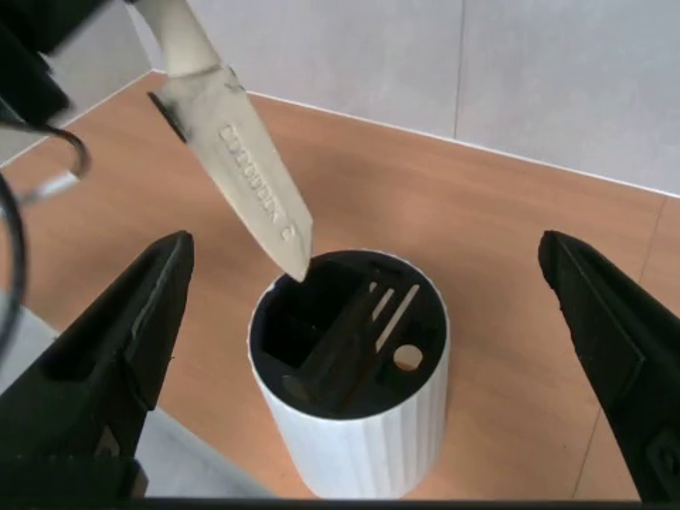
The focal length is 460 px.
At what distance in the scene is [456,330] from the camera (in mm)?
565

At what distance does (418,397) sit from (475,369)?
0.764ft

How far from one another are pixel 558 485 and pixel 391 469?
0.606ft

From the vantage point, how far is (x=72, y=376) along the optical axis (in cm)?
8.2

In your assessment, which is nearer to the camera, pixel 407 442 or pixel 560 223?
pixel 407 442

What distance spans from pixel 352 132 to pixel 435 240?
1.066 ft

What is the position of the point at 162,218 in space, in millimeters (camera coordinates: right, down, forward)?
(-305, -62, 789)

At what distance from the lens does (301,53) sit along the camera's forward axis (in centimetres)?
86.6

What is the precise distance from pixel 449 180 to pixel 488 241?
0.147 meters

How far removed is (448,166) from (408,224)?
0.497ft

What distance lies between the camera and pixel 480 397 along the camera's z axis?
19.93 inches

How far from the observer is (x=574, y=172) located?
720mm

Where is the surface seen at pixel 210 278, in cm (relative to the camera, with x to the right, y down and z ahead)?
(-19.0, 3.4, 67.9)

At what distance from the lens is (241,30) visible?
91.7 centimetres

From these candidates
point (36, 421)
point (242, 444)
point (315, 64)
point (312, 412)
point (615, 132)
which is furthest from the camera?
point (315, 64)

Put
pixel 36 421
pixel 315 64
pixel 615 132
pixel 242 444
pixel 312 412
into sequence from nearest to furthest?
pixel 36 421, pixel 312 412, pixel 242 444, pixel 615 132, pixel 315 64

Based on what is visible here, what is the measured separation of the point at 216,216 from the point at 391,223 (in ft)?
0.967

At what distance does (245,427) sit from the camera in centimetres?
51.6

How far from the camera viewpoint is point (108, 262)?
2.408 feet

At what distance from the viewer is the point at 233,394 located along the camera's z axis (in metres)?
0.544

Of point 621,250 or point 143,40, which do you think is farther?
point 143,40

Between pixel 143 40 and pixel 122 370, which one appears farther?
pixel 143 40

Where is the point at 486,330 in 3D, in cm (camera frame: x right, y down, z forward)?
(17.7, 9.1, 56.0)
